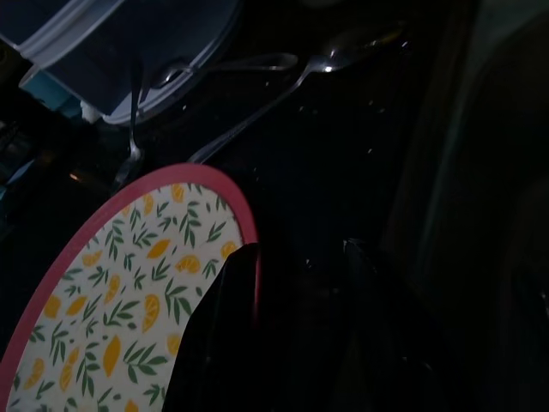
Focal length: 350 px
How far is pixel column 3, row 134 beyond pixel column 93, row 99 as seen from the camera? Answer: 0.177m
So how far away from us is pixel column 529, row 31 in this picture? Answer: 0.211m
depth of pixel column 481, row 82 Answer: 0.211m
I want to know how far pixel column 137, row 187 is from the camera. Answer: 0.269m
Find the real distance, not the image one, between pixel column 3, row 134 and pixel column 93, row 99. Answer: 0.299m
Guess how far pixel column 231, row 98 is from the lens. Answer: 0.291m
